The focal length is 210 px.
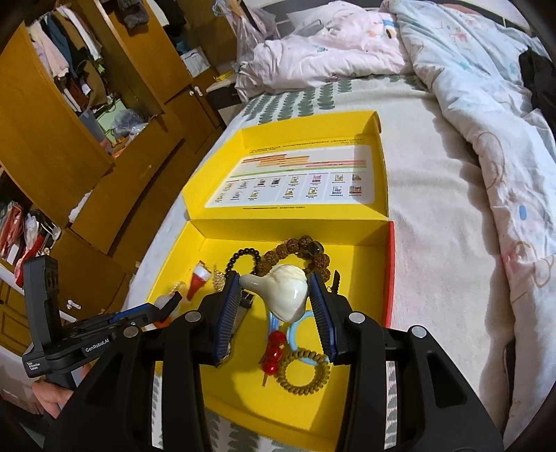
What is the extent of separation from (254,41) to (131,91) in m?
0.765

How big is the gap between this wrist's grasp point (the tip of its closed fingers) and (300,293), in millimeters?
21

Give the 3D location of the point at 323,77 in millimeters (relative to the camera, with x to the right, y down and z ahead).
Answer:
(164, -494, 594)

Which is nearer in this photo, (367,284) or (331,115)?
(367,284)

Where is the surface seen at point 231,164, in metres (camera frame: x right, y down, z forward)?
(-0.098, -0.134, 0.471)

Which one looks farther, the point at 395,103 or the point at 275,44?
the point at 275,44

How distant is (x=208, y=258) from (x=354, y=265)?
246 millimetres

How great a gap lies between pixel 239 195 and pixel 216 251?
4.24 inches

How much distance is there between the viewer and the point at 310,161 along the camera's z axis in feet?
1.238

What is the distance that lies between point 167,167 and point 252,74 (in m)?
0.691

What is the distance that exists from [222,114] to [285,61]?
1029 mm

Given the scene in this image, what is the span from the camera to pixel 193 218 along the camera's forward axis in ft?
1.212

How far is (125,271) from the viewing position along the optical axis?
3.289 ft

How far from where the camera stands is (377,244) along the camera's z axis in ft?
0.866

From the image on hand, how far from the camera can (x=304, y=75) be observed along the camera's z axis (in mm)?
601

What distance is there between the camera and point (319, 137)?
43.8 cm

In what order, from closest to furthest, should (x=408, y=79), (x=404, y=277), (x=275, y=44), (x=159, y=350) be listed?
(x=159, y=350)
(x=404, y=277)
(x=408, y=79)
(x=275, y=44)

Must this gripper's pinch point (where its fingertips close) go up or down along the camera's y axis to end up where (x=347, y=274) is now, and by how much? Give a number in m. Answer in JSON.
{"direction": "down", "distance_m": 0.028}

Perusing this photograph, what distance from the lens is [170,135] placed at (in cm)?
102.6

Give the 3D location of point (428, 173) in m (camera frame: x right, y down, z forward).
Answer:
(0.253, -0.082, 0.280)

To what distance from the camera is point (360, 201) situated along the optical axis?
0.264 meters

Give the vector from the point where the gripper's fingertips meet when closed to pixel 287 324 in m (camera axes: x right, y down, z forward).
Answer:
(0.014, 0.085, 0.110)

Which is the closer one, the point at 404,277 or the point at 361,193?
the point at 404,277

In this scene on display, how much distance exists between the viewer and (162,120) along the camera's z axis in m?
0.951

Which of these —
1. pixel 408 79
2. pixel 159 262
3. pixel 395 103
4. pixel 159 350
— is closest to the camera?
pixel 159 350

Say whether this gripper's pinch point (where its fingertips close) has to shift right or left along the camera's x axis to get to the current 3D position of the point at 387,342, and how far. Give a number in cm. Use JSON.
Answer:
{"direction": "right", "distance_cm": 4.4}

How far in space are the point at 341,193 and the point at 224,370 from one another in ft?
0.939
